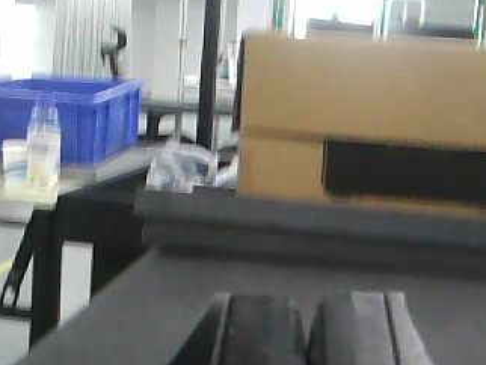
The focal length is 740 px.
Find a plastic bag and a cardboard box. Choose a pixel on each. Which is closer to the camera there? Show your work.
Plastic bag: pixel (181, 166), depth ≈ 148.2 cm
Cardboard box: pixel (453, 128), depth ≈ 94.0 cm
Compare the depths: 94.0 < 148.2
Closer: cardboard box
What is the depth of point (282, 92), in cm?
95.1
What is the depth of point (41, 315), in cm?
141.6
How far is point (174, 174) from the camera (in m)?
1.482
